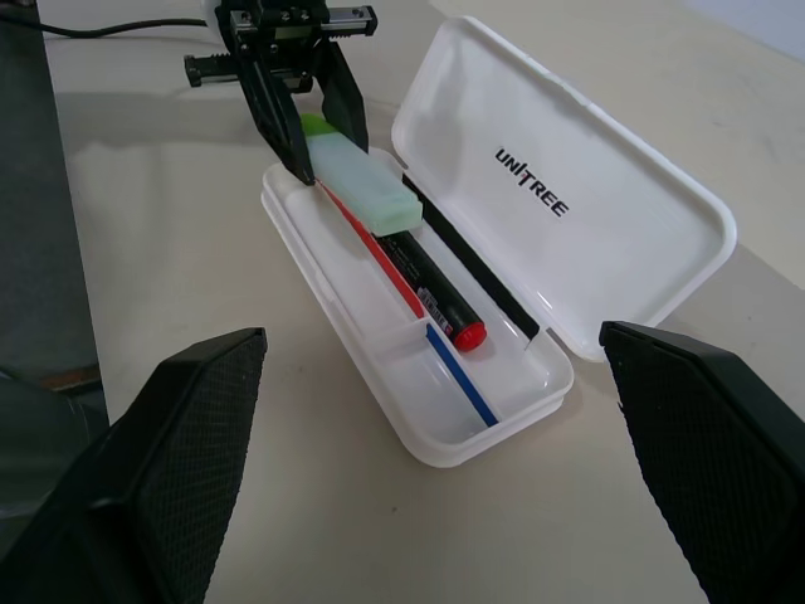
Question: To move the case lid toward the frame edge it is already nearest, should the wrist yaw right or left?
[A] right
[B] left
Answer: B

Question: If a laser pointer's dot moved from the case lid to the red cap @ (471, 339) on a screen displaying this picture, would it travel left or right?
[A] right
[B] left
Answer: B

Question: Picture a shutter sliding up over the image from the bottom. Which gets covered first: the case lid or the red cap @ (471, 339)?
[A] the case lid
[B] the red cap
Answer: B

